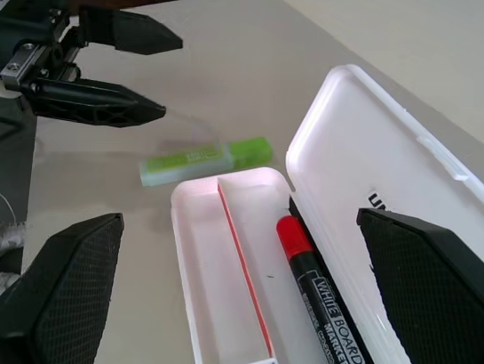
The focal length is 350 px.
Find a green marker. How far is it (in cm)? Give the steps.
Position in the image: (214, 158)
Opposite edges: (140, 173), (270, 148)
Span in pixels = sqrt((270 - 140)**2 + (173 - 148)**2) = 132 px
Physical span ~ 11.1 cm
Distance from the camera = focal length * physical span / span in pixels = 350 * 11.1 / 132 = 29.4 cm
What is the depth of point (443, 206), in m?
0.147
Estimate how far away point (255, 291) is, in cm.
21.1
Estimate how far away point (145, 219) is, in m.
0.264
